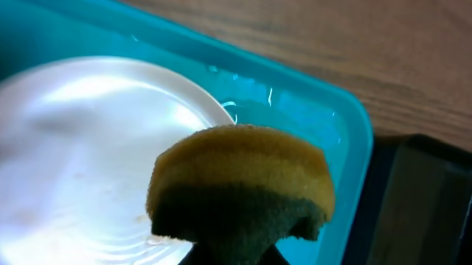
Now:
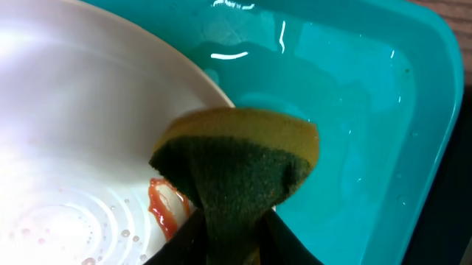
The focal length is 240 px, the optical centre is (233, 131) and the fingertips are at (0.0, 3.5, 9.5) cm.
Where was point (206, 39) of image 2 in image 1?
[229, 96]
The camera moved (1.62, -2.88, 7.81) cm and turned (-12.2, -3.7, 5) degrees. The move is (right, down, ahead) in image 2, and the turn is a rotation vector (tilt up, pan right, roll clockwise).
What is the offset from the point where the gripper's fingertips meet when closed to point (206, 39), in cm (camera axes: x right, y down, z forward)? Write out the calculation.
Same point in image 1: (229, 96)
Lens distortion: small
With the camera's turn undone = (229, 96) rotated by (12.2, 3.7, -5) degrees = (239, 41)
Disparity in x = 239 − 206 = 33 px
Pixels from centre = 239 − 233 = 6 px
Depth = (focal length × move right − pixels from centre × move ahead) / disparity = (240 × 1.62 − 6 × 7.81) / 33 = (388.8 − 46.86) / 33 = 341.94 / 33 = 10.4 cm
Right of the camera = (x − centre x) × depth / focal length = (206 − 233) × 10.4 / 240 = -1.2 cm
Down from the camera = (y − centre y) × depth / focal length = (39 − 131) × 10.4 / 240 = -4.0 cm
Offset = (right, down, depth) − fingertips = (-1.2, -4.0, 10.4) − (0.0, 3.5, 9.5) = (-1.2, -7.5, 0.9) cm
Between the fingers? no
